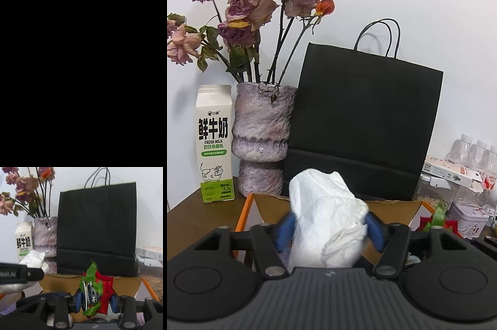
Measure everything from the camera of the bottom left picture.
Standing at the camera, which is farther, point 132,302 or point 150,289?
point 150,289

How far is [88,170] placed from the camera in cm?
40.5

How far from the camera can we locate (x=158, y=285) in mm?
257

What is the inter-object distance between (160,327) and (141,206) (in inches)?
15.55

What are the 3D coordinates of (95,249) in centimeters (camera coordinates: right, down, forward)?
(4.0, 0.3, 32.8)

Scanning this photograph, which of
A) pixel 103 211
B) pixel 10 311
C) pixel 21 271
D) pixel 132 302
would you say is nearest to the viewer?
pixel 132 302

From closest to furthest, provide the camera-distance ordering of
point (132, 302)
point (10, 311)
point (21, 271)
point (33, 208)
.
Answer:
point (132, 302) → point (21, 271) → point (10, 311) → point (33, 208)

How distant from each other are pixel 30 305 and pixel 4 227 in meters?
0.944

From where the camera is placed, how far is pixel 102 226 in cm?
30.8

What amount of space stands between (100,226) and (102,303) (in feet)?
0.773

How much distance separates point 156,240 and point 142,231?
0.057 meters

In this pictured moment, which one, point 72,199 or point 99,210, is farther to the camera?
point 72,199

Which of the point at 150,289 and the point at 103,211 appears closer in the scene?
the point at 150,289

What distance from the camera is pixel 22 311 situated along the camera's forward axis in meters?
0.065

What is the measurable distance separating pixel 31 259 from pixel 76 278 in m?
0.161

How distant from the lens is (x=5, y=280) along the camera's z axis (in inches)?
3.20

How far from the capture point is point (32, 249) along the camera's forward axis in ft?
1.413

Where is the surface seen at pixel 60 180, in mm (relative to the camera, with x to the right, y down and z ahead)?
(-107, -322, 471)

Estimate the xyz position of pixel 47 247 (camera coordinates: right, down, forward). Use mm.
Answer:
(-124, -8, 405)

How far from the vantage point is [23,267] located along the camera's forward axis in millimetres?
104

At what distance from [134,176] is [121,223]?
0.742 feet

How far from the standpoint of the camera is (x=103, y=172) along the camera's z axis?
0.379m

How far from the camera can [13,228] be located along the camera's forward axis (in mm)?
709
